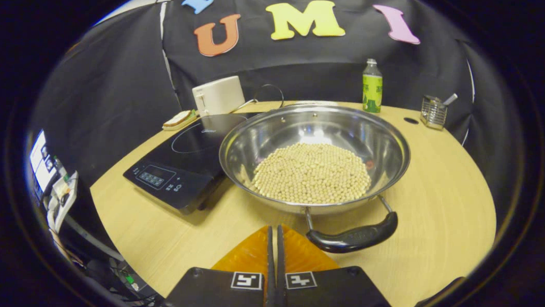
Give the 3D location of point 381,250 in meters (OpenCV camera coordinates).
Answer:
(0.125, 0.121, 0.126)

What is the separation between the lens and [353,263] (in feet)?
0.41

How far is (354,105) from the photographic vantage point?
22.19 inches

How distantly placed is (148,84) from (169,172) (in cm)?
93.5

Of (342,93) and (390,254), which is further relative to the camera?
(342,93)

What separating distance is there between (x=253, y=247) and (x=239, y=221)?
0.11 meters

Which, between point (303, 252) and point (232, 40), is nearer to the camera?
point (303, 252)

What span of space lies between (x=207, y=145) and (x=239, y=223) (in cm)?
18.9

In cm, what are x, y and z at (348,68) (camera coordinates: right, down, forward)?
(34.1, -44.4, 60.6)

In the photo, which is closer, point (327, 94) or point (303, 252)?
point (303, 252)

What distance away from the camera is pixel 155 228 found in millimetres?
192

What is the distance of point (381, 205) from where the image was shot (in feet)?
0.59

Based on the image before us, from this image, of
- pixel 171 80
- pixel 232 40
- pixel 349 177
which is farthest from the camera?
pixel 171 80

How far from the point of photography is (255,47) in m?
0.68

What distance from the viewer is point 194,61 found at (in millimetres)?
771

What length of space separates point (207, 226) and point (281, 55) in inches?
32.28

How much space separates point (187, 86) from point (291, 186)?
101.2cm

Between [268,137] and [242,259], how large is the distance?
10.15 inches

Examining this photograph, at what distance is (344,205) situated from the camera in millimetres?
126

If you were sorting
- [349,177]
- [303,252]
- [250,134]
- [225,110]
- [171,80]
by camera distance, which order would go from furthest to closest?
[171,80], [225,110], [250,134], [349,177], [303,252]

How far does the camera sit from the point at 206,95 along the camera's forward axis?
1.767 ft

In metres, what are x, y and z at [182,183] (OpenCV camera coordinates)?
(-0.132, 0.048, 0.214)

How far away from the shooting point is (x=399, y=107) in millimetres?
605
